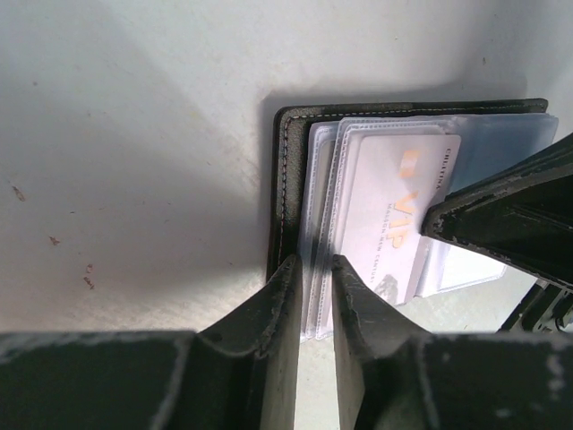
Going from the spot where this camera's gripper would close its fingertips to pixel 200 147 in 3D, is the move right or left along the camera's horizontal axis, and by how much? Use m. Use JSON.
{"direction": "left", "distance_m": 0.037}

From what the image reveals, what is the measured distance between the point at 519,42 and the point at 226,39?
150 millimetres

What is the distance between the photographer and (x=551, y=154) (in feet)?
0.492

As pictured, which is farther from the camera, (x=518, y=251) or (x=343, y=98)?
(x=518, y=251)

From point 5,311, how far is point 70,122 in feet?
0.179

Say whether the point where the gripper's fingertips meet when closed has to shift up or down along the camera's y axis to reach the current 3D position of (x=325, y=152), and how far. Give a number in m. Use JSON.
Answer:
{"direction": "up", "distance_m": 0.040}

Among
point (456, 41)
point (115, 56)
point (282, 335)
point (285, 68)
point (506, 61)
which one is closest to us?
point (282, 335)

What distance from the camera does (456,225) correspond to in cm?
16.4

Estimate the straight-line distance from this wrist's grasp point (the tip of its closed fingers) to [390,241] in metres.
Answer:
0.040

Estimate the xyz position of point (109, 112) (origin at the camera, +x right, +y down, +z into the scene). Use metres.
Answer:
(-0.045, -0.026, 0.103)

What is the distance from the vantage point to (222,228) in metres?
0.134

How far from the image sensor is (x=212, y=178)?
0.409 ft

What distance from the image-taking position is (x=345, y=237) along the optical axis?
153mm

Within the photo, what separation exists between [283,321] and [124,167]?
6.3 cm

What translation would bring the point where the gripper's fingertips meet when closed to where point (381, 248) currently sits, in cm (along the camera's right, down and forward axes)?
(3.1, -0.4, 1.8)

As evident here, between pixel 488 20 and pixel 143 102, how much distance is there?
0.482 ft

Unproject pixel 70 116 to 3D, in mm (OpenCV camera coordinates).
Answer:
(-53, -24, 99)

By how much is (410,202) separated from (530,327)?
247mm

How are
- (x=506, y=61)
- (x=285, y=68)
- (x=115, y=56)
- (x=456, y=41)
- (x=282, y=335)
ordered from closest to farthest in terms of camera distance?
(x=282, y=335)
(x=115, y=56)
(x=285, y=68)
(x=456, y=41)
(x=506, y=61)

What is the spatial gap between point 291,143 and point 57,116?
0.064 metres

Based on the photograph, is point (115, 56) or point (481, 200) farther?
point (481, 200)

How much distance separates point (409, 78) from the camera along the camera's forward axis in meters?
0.150

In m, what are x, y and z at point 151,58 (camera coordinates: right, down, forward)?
(-0.035, -0.041, 0.103)

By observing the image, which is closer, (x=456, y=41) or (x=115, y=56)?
(x=115, y=56)

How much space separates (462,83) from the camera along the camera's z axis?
166 mm

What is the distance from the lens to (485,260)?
8.36 inches

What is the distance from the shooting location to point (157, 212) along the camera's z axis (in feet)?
0.393
